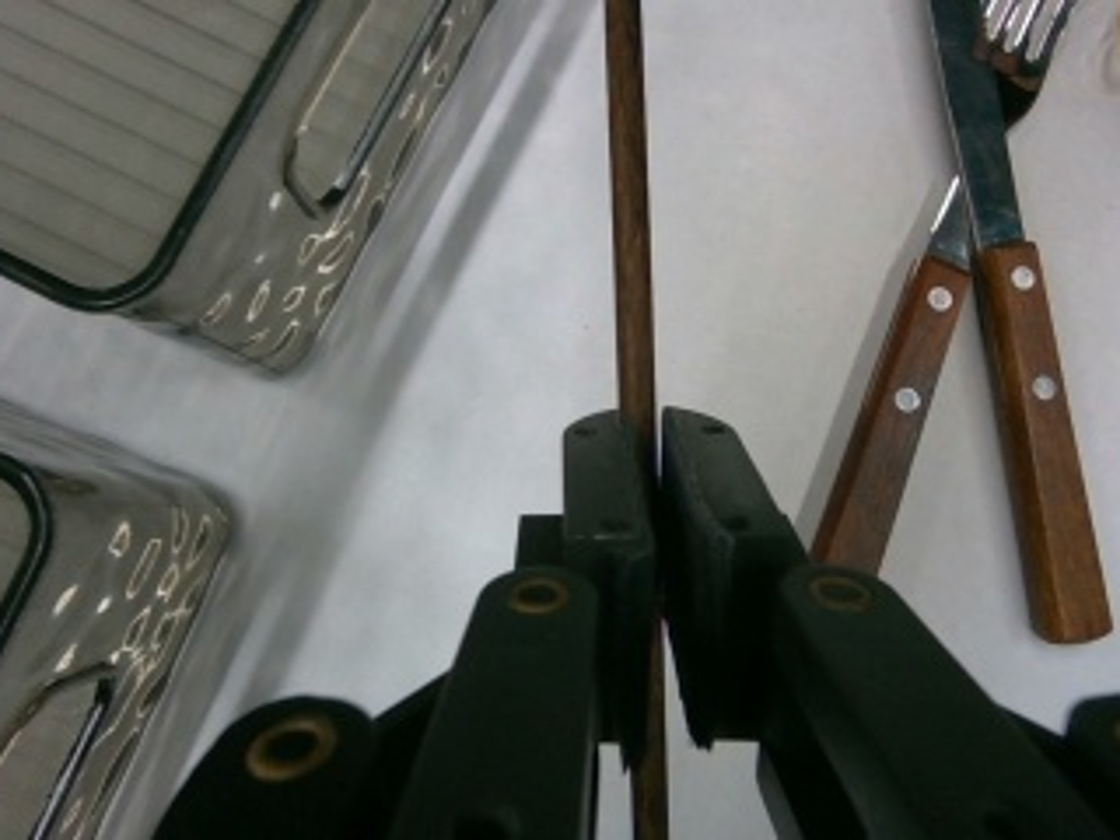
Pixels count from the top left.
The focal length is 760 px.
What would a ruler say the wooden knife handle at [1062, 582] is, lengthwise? The overall length of the wooden knife handle at [1062, 582] works out to 9.7 cm.
